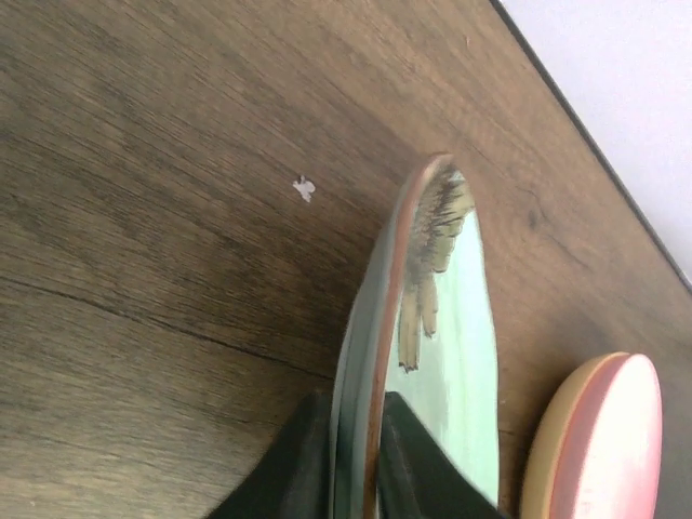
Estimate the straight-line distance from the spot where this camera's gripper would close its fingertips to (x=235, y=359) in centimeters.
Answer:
7.1

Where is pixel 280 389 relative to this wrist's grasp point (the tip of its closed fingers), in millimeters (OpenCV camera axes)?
(-28, 14, 69)

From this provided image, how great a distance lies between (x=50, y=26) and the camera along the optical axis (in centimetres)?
11.7

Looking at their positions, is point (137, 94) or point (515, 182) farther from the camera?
point (515, 182)

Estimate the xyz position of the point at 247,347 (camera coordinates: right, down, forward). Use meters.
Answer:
(-0.038, 0.031, 0.155)

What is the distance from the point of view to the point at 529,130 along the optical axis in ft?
0.911

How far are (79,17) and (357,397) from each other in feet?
0.431

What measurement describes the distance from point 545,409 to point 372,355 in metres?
0.269

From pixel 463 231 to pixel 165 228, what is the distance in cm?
11.9

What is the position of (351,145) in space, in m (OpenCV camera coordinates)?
(0.001, -0.051, 0.185)

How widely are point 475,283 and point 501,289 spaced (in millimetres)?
75

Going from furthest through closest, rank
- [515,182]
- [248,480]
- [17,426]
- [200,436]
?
[515,182]
[200,436]
[17,426]
[248,480]

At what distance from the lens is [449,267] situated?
17.6 cm

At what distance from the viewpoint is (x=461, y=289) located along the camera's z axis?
18.5 centimetres

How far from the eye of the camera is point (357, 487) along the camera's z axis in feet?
0.240

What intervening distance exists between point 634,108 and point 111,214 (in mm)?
370

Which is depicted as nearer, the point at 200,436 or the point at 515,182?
the point at 200,436

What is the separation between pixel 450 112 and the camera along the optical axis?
0.226 m

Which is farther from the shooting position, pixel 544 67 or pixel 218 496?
pixel 544 67

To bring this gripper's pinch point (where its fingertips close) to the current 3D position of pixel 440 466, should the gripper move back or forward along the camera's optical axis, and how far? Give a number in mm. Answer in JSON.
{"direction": "back", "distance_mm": 35}

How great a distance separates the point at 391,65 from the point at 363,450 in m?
0.177

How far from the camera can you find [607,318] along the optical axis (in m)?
0.366

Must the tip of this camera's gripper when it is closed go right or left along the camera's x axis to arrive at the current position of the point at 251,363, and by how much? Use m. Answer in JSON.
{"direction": "left", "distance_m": 0.037}

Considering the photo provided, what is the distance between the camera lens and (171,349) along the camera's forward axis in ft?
0.454

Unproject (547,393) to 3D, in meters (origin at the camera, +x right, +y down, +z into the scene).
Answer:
(0.141, 0.093, 0.300)

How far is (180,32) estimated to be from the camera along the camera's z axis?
0.454 ft

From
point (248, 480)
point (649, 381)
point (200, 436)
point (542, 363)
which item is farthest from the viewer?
point (649, 381)
